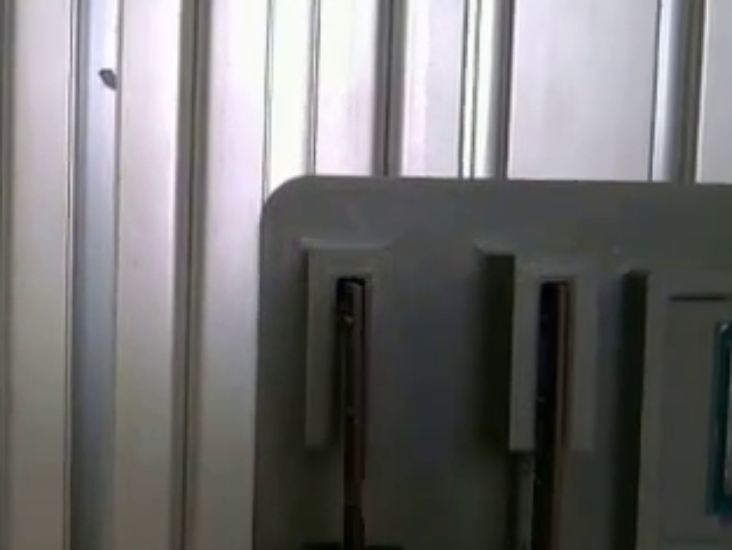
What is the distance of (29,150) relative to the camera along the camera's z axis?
183mm

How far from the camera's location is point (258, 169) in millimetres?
187

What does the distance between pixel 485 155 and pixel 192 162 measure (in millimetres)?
59

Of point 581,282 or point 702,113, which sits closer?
point 581,282

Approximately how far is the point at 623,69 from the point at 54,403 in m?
0.14

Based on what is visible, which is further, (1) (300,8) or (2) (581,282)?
(1) (300,8)

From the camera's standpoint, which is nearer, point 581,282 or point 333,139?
point 581,282

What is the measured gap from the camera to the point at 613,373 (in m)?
0.18

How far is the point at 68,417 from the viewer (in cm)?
18.5

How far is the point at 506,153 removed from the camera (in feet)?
0.63

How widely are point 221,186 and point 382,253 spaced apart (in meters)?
0.04

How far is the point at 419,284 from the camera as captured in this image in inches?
7.15

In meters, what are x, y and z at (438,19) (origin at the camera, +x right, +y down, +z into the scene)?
(0.014, -0.051, 0.191)

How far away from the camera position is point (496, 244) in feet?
0.60

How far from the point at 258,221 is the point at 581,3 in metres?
0.08

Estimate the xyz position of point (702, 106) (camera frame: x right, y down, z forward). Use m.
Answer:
(0.068, -0.034, 0.195)

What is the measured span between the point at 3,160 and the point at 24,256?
20 millimetres

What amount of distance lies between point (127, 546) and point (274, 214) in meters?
0.08

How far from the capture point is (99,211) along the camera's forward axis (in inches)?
7.29

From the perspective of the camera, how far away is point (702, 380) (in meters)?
0.18

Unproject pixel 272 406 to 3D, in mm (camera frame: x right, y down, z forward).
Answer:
(-19, 26, 181)
